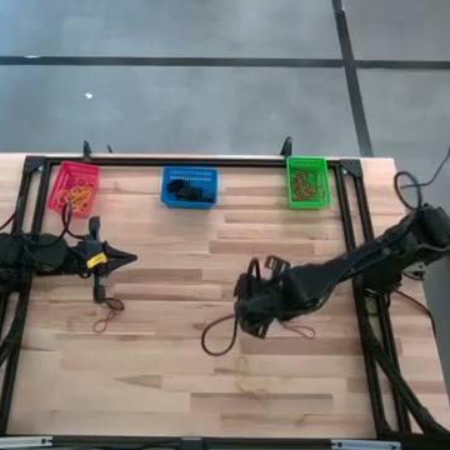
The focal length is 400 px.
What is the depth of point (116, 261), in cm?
84.9
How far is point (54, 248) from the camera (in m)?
0.734
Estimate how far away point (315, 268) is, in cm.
70.1
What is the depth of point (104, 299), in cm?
80.3
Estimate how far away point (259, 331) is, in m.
0.855
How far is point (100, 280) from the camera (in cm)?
83.8
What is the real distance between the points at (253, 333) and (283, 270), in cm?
15.2
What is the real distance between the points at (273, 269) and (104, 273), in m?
0.365
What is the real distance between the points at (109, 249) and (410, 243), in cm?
56.0
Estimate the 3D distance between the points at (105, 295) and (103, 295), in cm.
0.5
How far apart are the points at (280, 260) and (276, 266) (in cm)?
1.7
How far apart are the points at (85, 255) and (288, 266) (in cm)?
43.9
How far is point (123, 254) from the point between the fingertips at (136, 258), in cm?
3.4
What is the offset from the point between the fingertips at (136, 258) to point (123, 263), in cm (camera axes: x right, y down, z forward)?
-2.7, 0.9, -2.3
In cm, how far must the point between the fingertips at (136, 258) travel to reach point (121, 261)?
3.8
